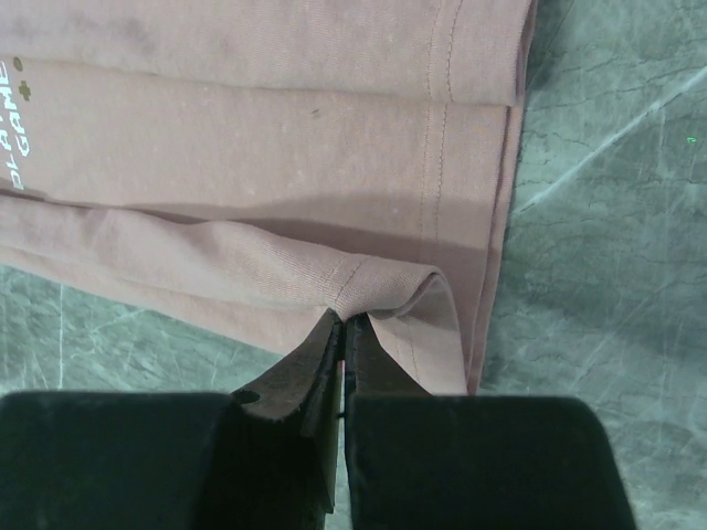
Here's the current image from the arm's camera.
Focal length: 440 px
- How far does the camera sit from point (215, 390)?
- Its depth is about 27.5 cm.
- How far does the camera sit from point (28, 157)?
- Its depth is about 27.2 cm.
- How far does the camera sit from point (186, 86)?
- Its depth is about 19.1 cm.
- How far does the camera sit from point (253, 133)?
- Its depth is about 18.4 cm.
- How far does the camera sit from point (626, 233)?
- Its depth is about 13.5 cm.
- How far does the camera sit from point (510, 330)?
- Its depth is about 16.6 cm.
